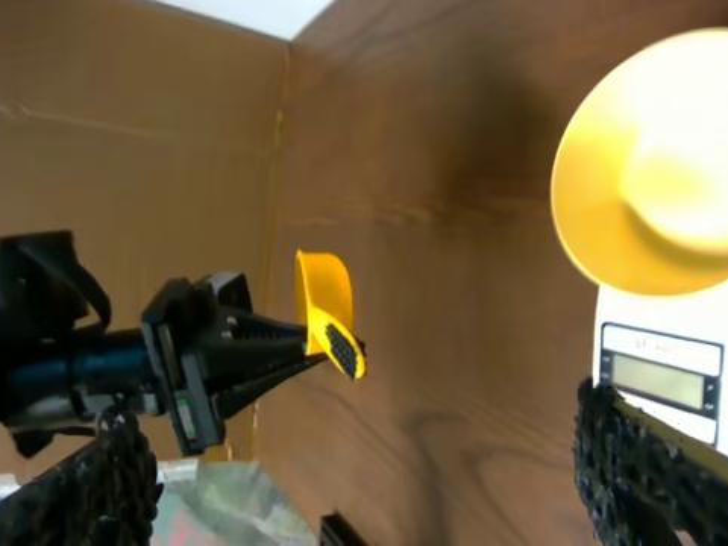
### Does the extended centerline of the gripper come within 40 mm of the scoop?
no

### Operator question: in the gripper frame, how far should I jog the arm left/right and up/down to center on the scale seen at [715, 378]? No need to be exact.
right by 190 mm, down by 84 mm

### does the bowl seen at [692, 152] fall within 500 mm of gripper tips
yes

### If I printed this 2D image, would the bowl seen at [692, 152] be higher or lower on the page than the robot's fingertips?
higher

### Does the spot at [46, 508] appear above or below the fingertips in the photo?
below

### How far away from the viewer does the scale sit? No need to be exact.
252 mm

